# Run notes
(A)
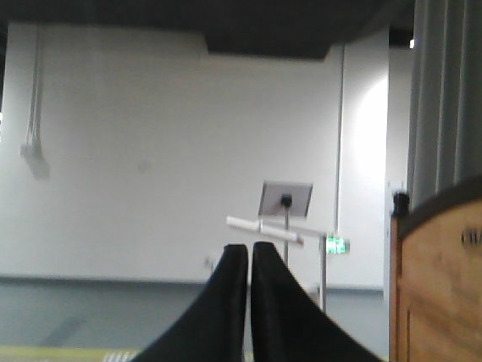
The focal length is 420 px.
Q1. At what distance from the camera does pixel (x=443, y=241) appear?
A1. about 118.6cm

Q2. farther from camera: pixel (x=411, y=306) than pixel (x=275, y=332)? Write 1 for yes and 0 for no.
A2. 1

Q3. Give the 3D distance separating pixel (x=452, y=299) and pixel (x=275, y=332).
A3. about 121.3cm

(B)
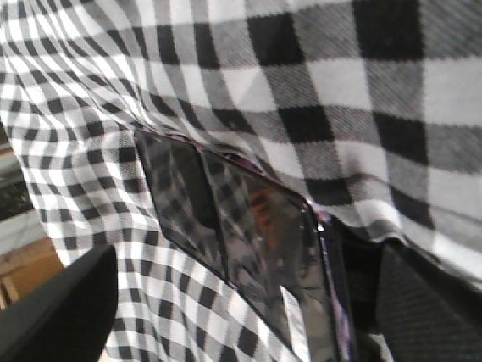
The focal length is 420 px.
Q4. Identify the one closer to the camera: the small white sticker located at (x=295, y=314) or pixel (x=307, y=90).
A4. pixel (x=307, y=90)

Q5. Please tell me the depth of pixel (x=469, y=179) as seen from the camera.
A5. about 6.8cm

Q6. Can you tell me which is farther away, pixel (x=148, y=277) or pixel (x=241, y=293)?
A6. pixel (x=148, y=277)

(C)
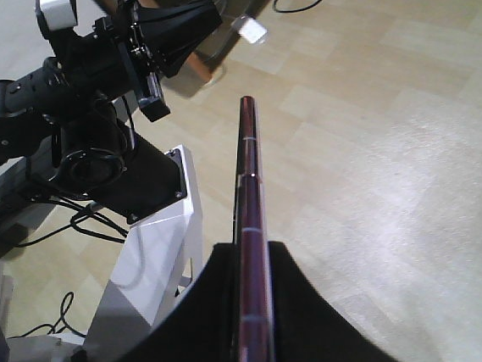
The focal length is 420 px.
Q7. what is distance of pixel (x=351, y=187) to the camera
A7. about 128.3cm

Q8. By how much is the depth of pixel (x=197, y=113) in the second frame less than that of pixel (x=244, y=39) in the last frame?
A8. 169.1cm

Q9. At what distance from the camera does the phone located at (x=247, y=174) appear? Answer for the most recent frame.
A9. about 14.5cm

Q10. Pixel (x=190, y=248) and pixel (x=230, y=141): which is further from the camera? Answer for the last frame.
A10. pixel (x=230, y=141)

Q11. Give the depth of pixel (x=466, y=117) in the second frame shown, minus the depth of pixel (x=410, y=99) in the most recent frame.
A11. -126.7cm

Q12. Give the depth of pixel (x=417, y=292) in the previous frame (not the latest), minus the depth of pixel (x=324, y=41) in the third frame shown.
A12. -150.6cm

